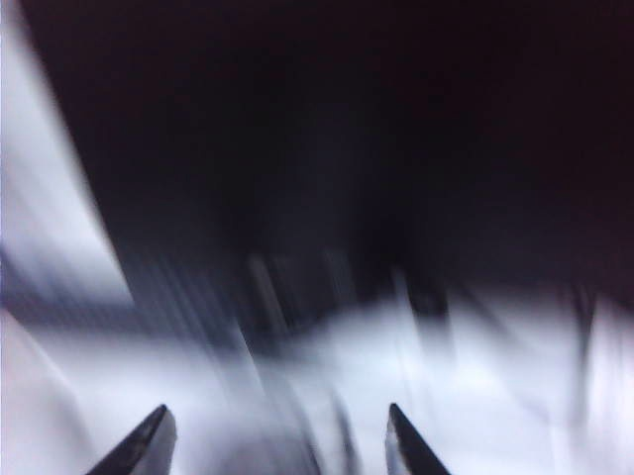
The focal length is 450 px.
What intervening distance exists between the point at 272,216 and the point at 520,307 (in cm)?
22.6

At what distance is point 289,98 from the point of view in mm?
348

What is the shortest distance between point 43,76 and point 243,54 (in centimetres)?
21.0

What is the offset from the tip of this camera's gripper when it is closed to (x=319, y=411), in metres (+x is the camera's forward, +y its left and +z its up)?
(0.368, -0.006, -0.143)

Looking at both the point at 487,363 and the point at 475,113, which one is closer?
the point at 475,113

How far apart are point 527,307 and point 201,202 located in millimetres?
304

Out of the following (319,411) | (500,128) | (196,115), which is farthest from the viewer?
(319,411)

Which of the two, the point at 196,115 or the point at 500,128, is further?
the point at 196,115

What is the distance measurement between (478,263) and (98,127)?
14.35 inches

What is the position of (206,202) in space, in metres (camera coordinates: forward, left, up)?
(0.428, 0.110, 0.032)

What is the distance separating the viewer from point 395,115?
0.328 m

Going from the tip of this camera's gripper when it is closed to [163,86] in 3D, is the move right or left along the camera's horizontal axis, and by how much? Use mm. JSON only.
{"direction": "left", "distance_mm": 124}

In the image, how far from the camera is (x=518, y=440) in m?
0.403

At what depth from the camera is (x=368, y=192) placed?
0.366m

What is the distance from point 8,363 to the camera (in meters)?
0.600

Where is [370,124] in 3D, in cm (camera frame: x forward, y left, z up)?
(33.7, -3.6, 8.4)

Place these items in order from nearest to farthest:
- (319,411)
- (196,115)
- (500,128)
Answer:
(500,128) < (196,115) < (319,411)

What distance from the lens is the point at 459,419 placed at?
0.433m

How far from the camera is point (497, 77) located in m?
0.294

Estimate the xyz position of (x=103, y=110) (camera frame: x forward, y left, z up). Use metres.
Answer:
(0.412, 0.199, 0.115)

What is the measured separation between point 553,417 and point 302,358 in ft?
0.824

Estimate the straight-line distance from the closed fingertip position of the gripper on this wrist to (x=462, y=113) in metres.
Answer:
0.270

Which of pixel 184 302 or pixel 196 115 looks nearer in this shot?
pixel 196 115

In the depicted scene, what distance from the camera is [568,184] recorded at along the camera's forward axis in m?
0.313

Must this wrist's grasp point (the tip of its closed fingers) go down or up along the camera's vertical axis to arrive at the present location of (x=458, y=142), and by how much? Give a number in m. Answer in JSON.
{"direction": "up", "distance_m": 0.104}

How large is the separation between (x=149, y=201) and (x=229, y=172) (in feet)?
0.346

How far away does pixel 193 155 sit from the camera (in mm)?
406
